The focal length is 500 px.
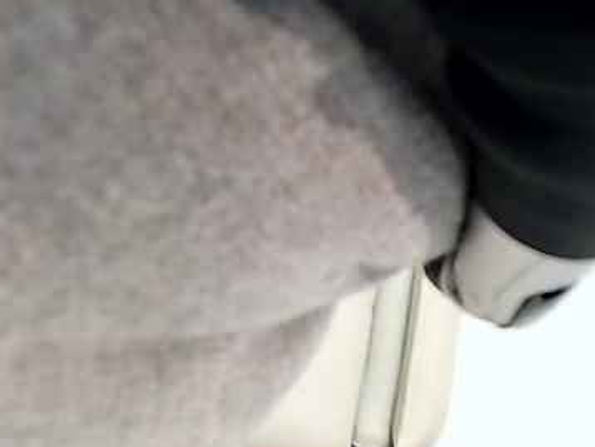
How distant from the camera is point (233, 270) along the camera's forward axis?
0.235 feet

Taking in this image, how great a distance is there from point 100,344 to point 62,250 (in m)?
0.015

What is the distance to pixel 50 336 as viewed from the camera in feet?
0.228

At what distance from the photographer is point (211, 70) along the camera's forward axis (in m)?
0.064

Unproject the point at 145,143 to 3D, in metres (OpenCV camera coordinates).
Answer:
(-0.018, -0.010, 0.064)

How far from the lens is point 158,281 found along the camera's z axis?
0.228 feet

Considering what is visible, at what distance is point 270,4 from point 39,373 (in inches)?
2.20

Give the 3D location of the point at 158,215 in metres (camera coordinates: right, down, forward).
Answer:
(-0.017, -0.001, 0.066)

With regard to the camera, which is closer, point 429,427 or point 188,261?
point 188,261

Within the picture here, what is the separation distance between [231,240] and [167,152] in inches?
0.57

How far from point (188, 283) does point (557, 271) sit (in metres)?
0.054

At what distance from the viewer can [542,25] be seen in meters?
0.056

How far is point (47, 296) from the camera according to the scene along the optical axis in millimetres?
67

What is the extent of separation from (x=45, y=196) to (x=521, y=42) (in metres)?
0.060

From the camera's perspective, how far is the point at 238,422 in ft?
0.266

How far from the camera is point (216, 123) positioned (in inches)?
2.56

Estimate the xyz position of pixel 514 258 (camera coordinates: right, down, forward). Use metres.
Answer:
(0.033, 0.005, 0.072)

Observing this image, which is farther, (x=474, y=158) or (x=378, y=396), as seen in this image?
(x=378, y=396)

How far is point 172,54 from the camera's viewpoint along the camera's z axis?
6.2 centimetres

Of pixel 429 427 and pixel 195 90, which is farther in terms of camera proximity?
pixel 429 427
